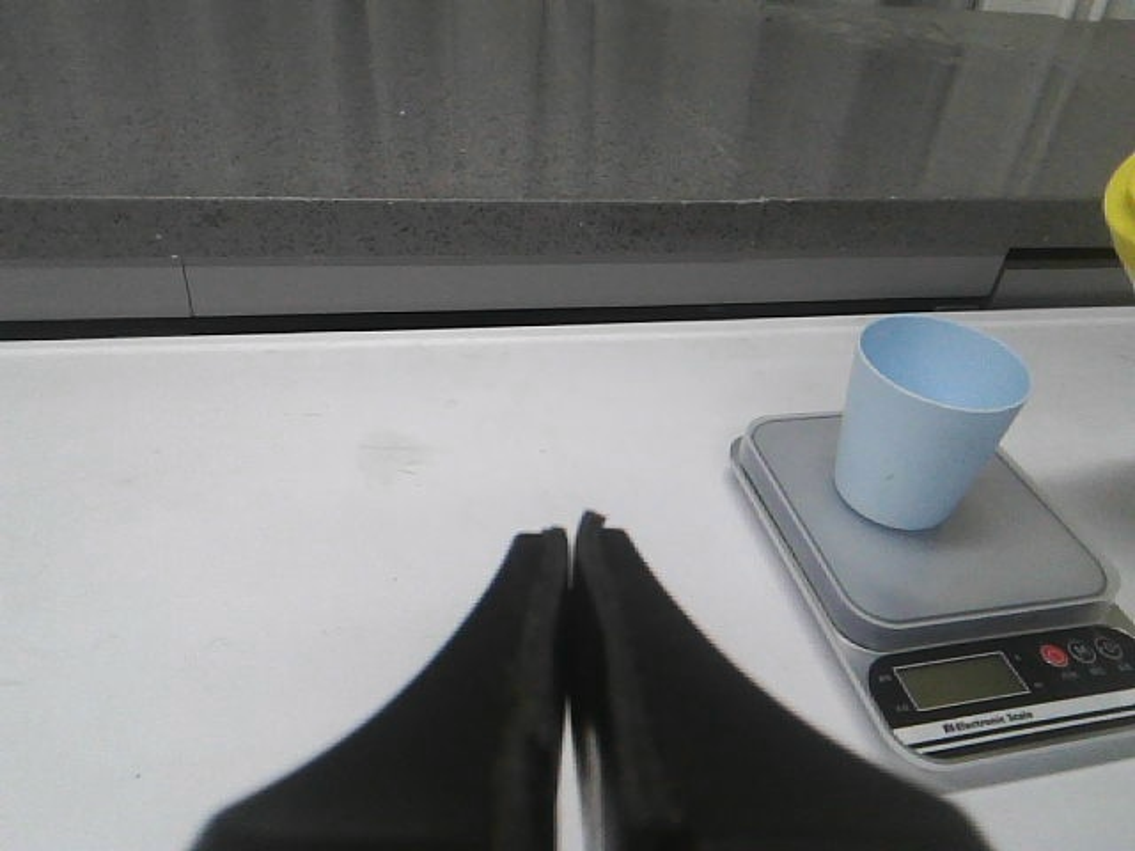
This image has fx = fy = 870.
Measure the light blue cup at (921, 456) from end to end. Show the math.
Actual size ≈ 9.9 cm
Endpoints: (903, 530), (954, 323)
Apparent size = sqrt((954 - 903)^2 + (530 - 323)^2) = 213 px
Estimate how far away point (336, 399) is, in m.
0.527
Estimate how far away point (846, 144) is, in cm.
68.3
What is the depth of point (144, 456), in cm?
47.3
